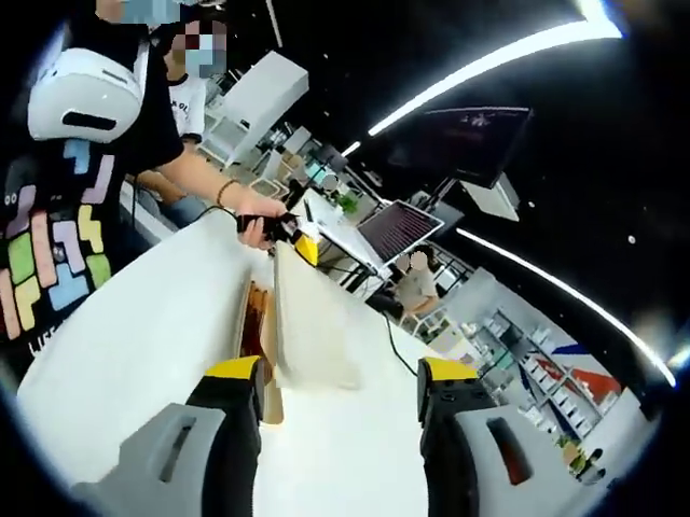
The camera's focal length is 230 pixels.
> Find the distance between the spot at (344,177) and the camera. Answer in m. Format: JSON
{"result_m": 4.8}
> How far away from the viewer does the spot at (262,175) sit (m)? Format: JSON
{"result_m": 2.5}
> Say how far the spot at (262,175) is from the spot at (374,73). Answer in m. Format: JSON
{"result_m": 2.4}
> Say the depth of the spot at (319,449). Answer in m. Format: JSON
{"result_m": 0.2}
> What distance separates the spot at (460,148) from the camera (m)? Format: JSON
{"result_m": 0.7}
